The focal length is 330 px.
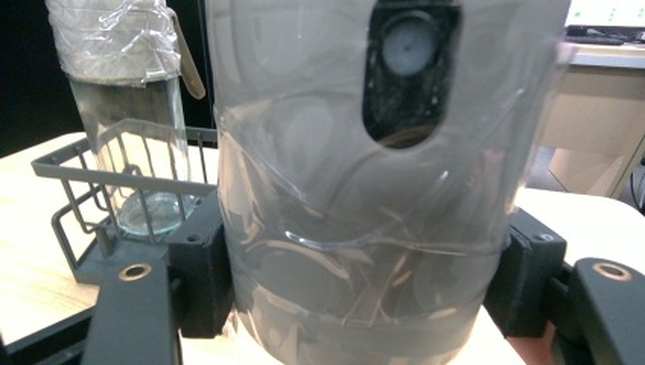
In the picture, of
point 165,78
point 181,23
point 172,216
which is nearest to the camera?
point 165,78

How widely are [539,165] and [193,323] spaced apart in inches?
94.27

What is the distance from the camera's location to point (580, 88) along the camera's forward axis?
4.367 feet

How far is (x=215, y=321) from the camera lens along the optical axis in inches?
2.88

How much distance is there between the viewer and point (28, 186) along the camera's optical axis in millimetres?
383

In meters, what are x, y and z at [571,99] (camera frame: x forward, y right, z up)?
(1.356, 1.031, 0.342)

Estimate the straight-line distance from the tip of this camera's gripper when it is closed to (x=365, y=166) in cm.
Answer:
6.2

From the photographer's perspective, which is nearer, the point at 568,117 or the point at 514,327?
the point at 514,327

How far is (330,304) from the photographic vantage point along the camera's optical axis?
6.2 centimetres

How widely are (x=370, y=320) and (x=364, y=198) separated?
25mm

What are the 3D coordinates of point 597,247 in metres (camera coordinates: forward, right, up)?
(0.321, 0.269, -0.064)

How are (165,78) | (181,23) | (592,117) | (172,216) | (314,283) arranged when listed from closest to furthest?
(314,283) < (165,78) < (172,216) < (181,23) < (592,117)

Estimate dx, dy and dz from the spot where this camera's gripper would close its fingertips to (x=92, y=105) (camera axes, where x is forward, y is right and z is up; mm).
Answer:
(78, -142, 51)

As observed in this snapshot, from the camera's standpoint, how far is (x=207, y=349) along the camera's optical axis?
0.212 metres

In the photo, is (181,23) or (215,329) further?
(181,23)

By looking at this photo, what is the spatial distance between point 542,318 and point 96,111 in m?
0.227

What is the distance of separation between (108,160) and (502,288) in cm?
22.2

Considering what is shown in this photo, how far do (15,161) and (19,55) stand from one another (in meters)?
0.918

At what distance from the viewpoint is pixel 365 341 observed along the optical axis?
0.064 m

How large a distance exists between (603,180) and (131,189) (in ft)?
6.323

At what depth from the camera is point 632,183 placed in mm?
1479

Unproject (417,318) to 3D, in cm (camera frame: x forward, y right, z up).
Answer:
(6.3, 1.8, -2.6)

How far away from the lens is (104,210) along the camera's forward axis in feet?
1.125

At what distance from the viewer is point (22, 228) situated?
31.4cm

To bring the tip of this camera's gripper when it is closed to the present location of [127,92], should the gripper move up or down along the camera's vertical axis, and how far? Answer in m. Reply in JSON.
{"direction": "up", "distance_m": 0.058}

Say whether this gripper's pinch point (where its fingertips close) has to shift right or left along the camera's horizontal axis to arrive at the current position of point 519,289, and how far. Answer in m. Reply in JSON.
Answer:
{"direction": "right", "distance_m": 0.033}

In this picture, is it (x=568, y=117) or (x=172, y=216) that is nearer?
(x=172, y=216)
